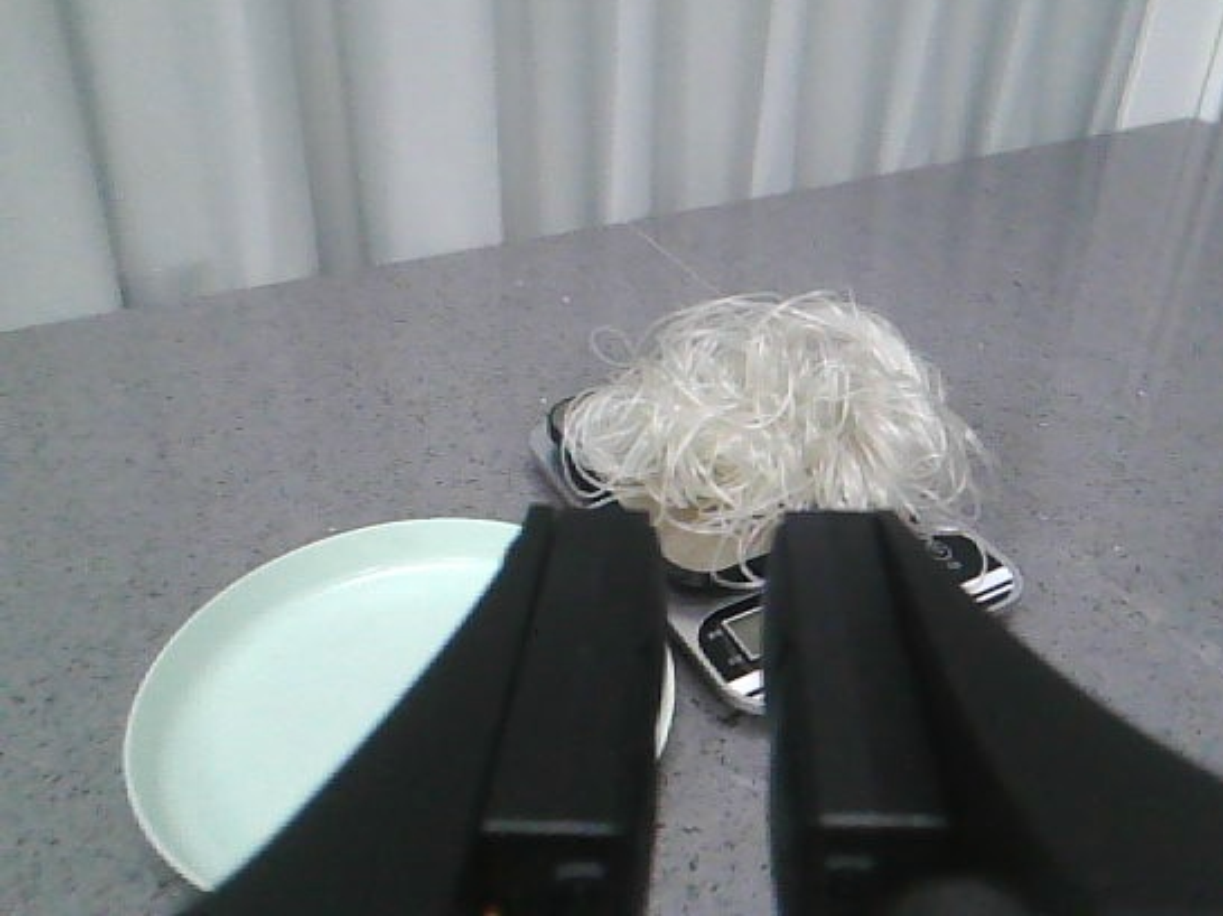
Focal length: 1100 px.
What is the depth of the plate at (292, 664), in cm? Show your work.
Physical span: about 15.9 cm
Opposite edges: (142, 827), (419, 519)
Apparent span = sqrt((419 - 142)^2 + (827 - 519)^2) = 414 px
Depth = focal length * physical span / apparent span = 1100 * 15.9 / 414 = 42.2 cm
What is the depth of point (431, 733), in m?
0.075
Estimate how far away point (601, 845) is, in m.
0.071
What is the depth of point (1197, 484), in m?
0.570
